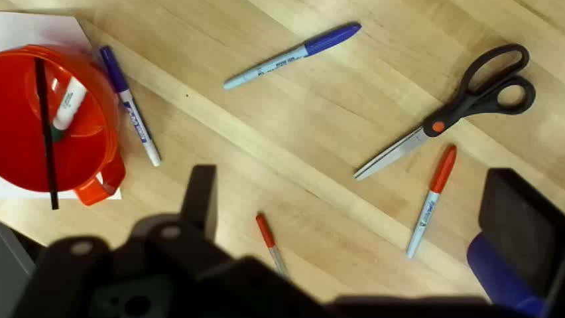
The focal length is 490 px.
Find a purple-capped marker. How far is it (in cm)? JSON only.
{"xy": [129, 104], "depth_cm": 49.4}
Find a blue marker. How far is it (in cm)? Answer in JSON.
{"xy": [296, 54], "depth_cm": 45.3}
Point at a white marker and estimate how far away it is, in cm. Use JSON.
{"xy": [69, 103], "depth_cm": 44.5}
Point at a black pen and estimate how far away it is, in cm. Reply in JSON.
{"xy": [46, 131], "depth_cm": 46.2}
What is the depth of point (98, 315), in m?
0.104
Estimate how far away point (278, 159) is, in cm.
51.5
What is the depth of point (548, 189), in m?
0.502
